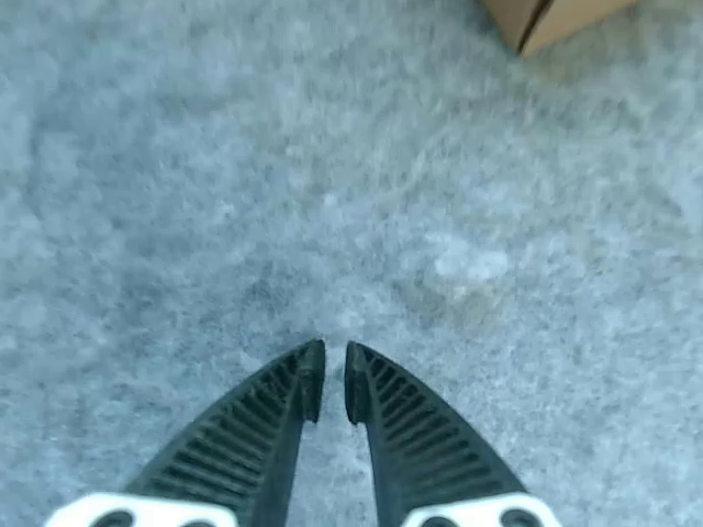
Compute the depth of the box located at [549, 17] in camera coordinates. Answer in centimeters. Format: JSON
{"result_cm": 13.6}

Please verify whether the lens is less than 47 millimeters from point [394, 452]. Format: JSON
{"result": false}

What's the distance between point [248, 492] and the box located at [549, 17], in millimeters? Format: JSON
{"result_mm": 137}

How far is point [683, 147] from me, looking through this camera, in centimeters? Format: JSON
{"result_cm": 14.6}

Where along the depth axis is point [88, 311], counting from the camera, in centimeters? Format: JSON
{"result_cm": 14.9}

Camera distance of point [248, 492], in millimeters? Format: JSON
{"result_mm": 80}

